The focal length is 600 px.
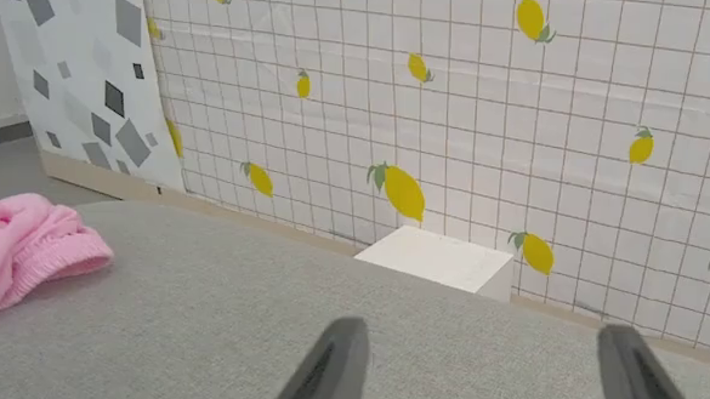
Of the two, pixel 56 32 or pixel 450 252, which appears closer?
pixel 450 252

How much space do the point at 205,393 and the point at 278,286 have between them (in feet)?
0.422

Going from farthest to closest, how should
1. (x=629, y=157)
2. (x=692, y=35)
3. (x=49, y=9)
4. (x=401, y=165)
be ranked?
(x=49, y=9)
(x=401, y=165)
(x=629, y=157)
(x=692, y=35)

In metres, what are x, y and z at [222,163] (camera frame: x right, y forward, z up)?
(-0.264, 1.320, 0.070)

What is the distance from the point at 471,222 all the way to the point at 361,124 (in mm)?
255

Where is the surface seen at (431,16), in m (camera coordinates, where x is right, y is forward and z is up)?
(0.117, 0.923, 0.269)

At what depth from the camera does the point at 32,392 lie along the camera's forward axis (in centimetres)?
35.6

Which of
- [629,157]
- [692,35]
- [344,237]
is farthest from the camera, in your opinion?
[344,237]

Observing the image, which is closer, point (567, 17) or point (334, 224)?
point (567, 17)

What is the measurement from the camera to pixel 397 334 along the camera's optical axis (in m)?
0.393

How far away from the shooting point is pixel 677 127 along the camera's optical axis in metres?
0.748

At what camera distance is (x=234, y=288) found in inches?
18.07

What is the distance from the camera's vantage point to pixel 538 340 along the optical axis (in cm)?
38.8

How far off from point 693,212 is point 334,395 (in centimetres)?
81.6

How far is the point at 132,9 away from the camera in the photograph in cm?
129.7

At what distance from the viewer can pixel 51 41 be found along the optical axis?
1502 millimetres

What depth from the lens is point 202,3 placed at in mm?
1188

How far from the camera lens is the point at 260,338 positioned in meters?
0.392

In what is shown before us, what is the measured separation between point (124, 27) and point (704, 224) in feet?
3.769

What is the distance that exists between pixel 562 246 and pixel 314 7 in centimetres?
55.6

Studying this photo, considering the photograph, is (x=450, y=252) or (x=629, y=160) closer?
(x=629, y=160)

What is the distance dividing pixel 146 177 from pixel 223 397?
48.75 inches

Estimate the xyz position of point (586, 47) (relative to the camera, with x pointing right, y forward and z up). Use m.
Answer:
(0.310, 0.795, 0.204)
